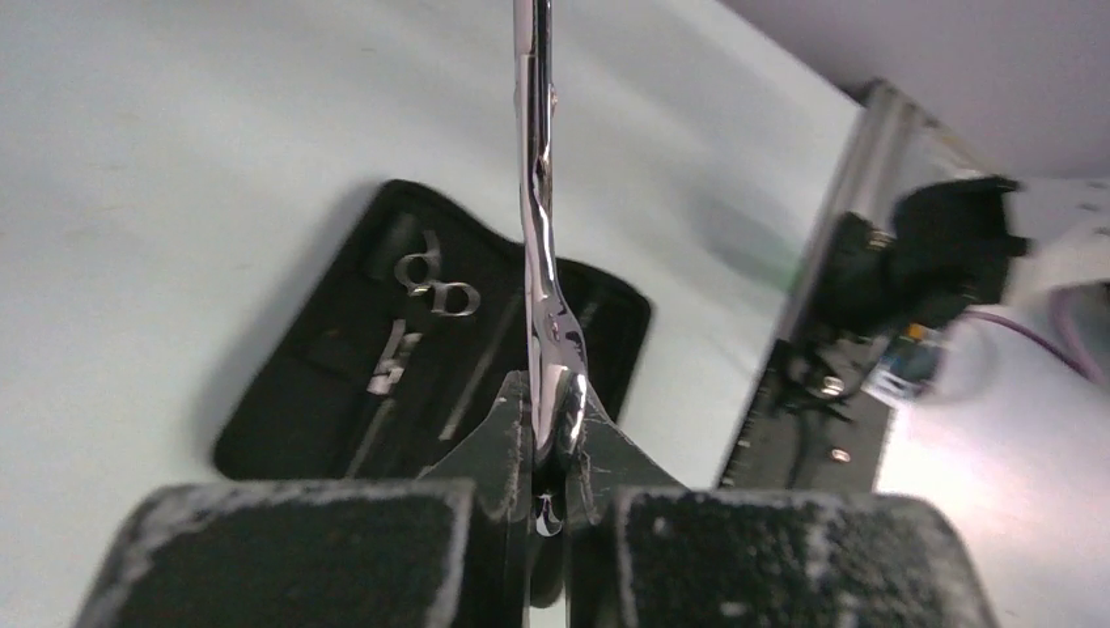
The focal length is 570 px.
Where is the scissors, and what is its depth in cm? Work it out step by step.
Position in the image: (418, 287)
Edge pixels: (413, 253), (459, 315)
Size in pixels = √((459 − 413)² + (315 − 253)²) = 77 px
True size ≈ 5.2 cm
Distance = focal length × true size ÷ size in pixels = 570 × 5.2 ÷ 77 = 38.5 cm
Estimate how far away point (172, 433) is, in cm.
30.9
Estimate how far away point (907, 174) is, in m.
0.590
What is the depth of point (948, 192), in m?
0.382
